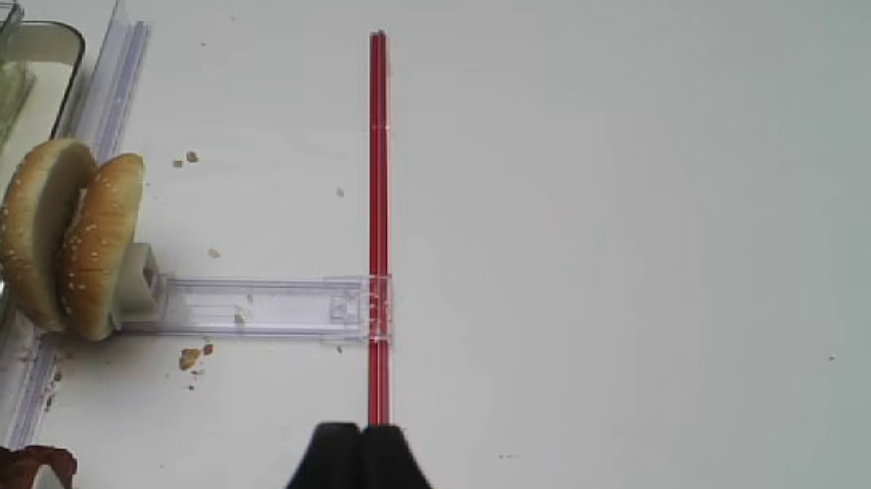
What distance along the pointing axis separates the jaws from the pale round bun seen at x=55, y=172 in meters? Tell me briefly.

Approx. 0.231 meters.

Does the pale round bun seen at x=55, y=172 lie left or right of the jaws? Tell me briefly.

Confirmed: left.

